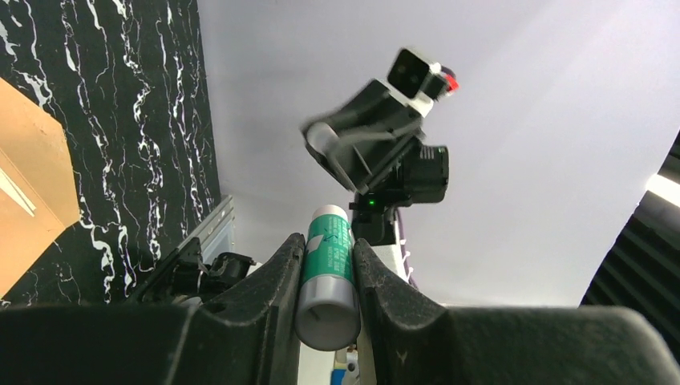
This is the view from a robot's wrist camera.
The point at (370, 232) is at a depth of 44.8 cm.
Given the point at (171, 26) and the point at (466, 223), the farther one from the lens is the point at (466, 223).
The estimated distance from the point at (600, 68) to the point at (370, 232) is 57.5 cm.
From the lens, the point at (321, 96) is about 76.4 cm away.
